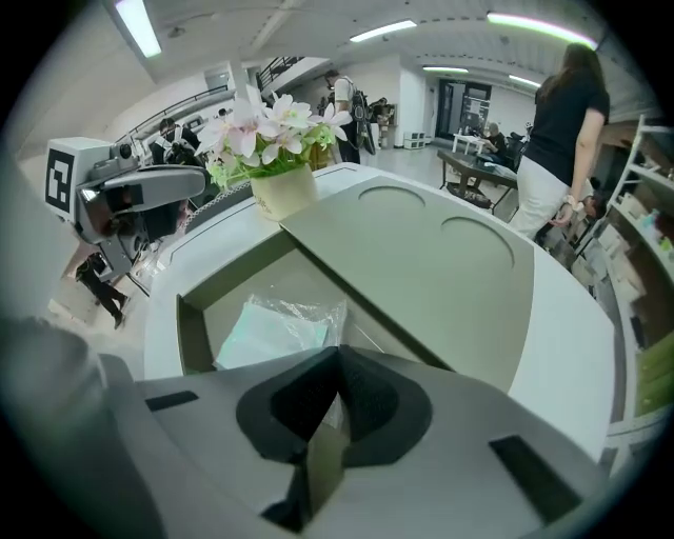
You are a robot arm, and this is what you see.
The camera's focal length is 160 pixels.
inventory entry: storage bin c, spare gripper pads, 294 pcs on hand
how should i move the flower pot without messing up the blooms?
grip the pot, not the petals
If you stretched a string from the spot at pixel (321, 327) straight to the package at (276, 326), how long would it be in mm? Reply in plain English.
Roughly 42 mm.
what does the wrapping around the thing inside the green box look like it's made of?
it looks like thin clear plastic.
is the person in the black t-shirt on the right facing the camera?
no, they have their back to it.
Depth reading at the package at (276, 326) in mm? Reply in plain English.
The depth is 136 mm.
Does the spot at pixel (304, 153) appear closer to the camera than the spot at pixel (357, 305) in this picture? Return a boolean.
False
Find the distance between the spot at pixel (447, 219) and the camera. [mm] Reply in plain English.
It's about 146 mm away.
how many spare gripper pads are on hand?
294 pcs
